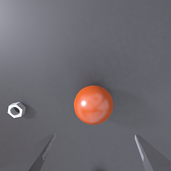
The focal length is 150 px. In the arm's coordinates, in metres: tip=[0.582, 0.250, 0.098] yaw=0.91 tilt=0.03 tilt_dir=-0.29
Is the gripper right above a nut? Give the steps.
Nut: at (14, 112)
Spot straight below the gripper: (96, 123)
Offset right in the picture ≈ -0.102 m
Offset up in the picture ≈ -0.004 m
Picture right, in the arm's axes = (cos(yaw), sin(yaw)) = (cos(0.91), sin(0.91)) = (0.614, 0.790)
Picture up, in the arm's axes = (-sin(yaw), cos(yaw)) = (-0.790, 0.614)
Move = offset right × picture right + offset up × picture up = -0.102 × (0.614, 0.790) + (-0.004) × (-0.790, 0.614) = (-0.059, -0.083) m
New position = tip + move = (0.582, 0.250) + (-0.059, -0.083) = (0.523, 0.167) m
Distance to move = √((-0.059)² + (-0.083)²) = 0.102 m
Lined up (within 0.02 m)? 0.102 ≥ 0.02, so no
